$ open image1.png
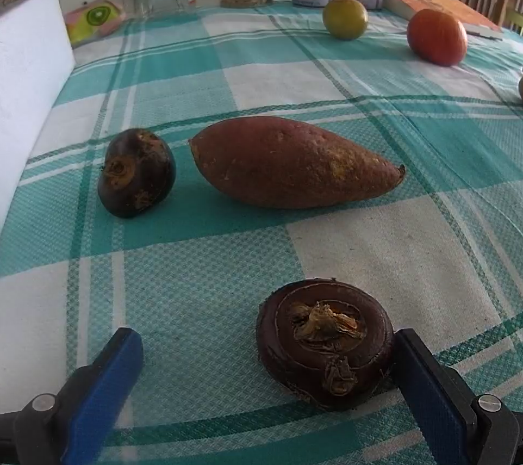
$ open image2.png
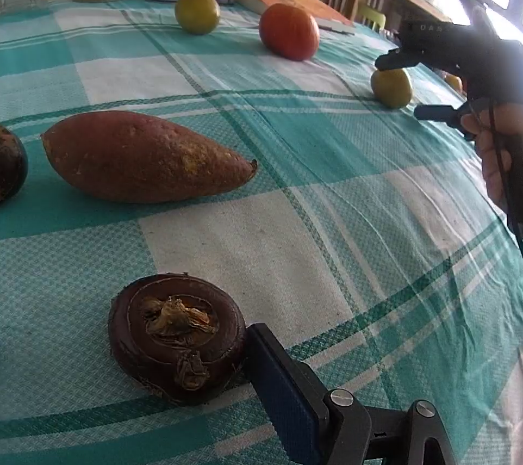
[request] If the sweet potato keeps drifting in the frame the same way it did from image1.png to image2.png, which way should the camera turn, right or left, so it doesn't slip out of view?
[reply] Left.
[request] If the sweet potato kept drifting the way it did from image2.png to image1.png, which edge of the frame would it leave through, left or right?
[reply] Right.
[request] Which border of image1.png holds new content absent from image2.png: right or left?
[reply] Left.
